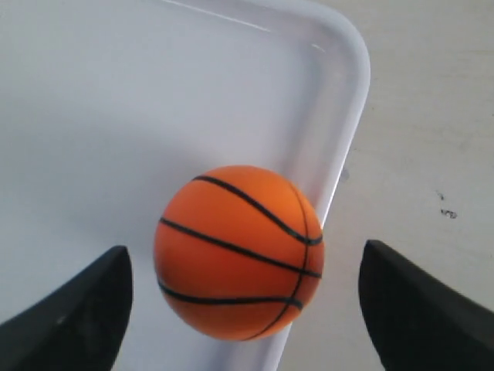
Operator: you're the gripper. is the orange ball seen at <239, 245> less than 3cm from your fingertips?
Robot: yes
